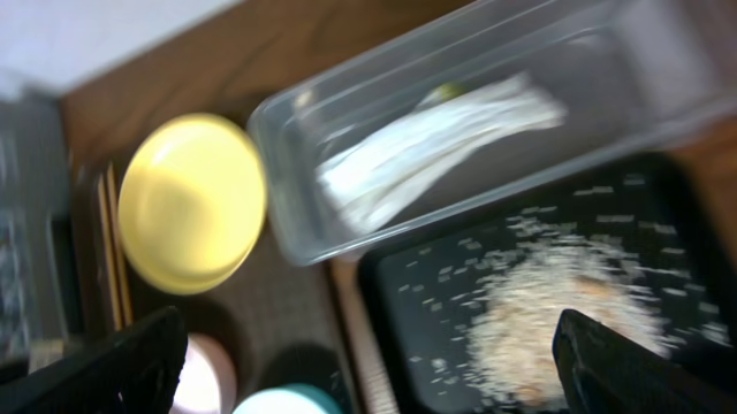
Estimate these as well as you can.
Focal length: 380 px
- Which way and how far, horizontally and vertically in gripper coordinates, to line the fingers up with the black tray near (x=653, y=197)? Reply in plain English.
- It's 23.7 centimeters to the right and 4.9 centimeters down.
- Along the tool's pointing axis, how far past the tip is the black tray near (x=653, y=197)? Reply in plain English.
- Approx. 21.1 centimeters.
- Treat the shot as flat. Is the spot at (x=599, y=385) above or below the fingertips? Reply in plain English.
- The spot at (x=599, y=385) appears below the fingertips in the shot.
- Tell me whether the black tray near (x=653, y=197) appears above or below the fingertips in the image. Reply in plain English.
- The black tray near (x=653, y=197) appears above the fingertips in the image.
